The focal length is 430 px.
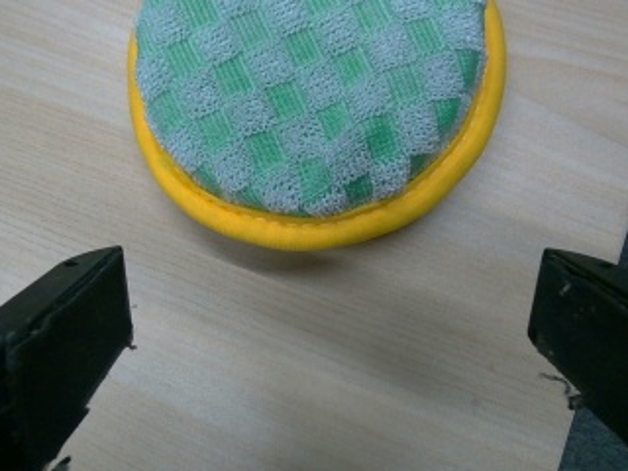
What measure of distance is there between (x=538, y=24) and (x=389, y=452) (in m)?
0.151

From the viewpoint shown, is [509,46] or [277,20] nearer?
[277,20]

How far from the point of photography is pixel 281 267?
0.141m

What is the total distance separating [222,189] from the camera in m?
0.120

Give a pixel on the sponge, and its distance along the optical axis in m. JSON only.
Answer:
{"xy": [314, 108], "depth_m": 0.117}

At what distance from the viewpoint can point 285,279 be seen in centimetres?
14.1

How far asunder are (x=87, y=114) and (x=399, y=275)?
0.412 ft

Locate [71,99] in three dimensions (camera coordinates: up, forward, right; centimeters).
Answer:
(5.1, 15.4, -9.0)

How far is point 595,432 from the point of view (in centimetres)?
70.7

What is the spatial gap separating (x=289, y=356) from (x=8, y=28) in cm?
16.5

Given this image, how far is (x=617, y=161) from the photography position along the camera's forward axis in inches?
5.61

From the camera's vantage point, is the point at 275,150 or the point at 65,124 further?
the point at 65,124

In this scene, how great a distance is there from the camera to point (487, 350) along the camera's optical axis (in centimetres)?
13.5

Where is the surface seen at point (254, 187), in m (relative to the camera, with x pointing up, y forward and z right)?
(0.013, 0.118, -0.017)

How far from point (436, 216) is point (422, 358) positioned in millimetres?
45

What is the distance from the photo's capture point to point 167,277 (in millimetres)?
142

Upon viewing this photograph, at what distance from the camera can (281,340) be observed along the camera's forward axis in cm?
13.8
